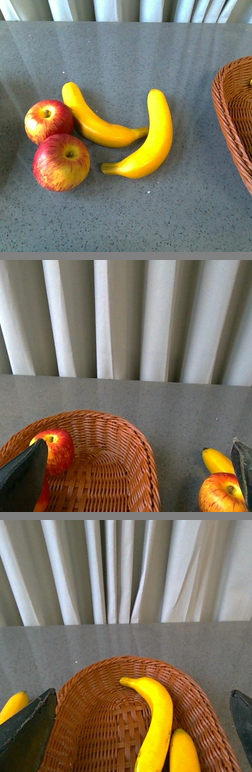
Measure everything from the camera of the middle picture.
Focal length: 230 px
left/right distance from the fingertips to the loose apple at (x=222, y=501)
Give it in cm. right: 12.5
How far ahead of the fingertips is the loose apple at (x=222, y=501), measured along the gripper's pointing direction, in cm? 10.4
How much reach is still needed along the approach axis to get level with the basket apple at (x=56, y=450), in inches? 6.9
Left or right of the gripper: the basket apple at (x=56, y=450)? left
